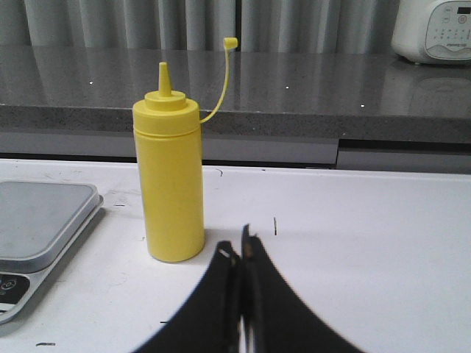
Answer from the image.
The approach depth from the fingertips to the scale at (45, 216) is about 25.6 cm.
From the hand's current position, the tall yellow plastic squeeze bottle is to the left.
With the gripper as reference, the scale at (45, 216) sits to the left.
